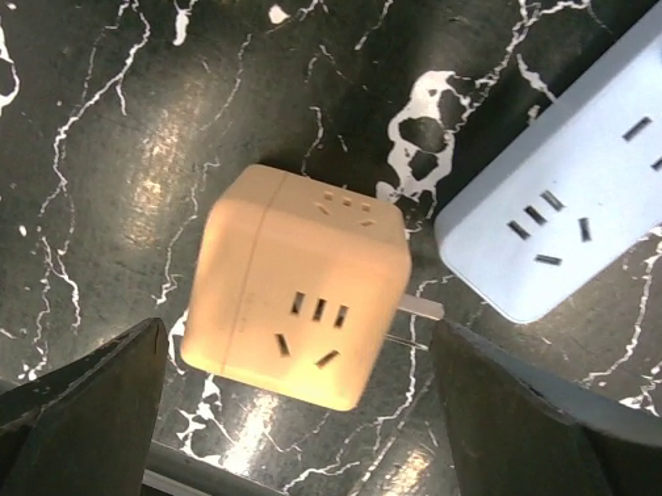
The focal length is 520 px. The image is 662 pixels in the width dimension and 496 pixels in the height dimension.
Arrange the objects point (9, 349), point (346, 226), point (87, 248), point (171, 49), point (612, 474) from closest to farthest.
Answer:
point (612, 474)
point (346, 226)
point (171, 49)
point (87, 248)
point (9, 349)

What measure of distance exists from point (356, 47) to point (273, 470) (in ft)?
0.623

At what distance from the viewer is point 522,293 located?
0.552ft

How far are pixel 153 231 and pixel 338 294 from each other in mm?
95

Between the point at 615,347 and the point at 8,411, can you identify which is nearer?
the point at 8,411

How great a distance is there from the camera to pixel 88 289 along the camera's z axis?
21.2 centimetres

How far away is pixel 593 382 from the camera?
0.211 m

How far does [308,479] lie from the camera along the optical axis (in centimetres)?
24.3

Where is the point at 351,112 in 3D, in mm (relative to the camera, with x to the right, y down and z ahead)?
(7, -46, 178)

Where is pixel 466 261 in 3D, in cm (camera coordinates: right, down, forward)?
(4.3, 0.4, 16.5)

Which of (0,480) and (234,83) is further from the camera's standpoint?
(234,83)

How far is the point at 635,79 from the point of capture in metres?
0.143

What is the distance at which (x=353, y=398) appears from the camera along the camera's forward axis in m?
0.154

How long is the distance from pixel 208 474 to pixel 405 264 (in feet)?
0.602

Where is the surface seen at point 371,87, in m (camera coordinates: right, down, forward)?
(0.013, -0.054, 0.175)

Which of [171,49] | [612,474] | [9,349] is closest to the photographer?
[612,474]

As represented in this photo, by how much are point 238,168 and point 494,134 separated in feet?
0.296

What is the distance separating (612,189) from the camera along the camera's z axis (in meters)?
0.154

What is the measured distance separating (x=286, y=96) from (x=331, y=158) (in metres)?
0.026

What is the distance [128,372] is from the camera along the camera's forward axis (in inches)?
4.43

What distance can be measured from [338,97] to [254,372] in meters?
0.095

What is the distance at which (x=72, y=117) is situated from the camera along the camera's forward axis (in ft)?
0.606

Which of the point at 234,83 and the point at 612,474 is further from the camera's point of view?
the point at 234,83
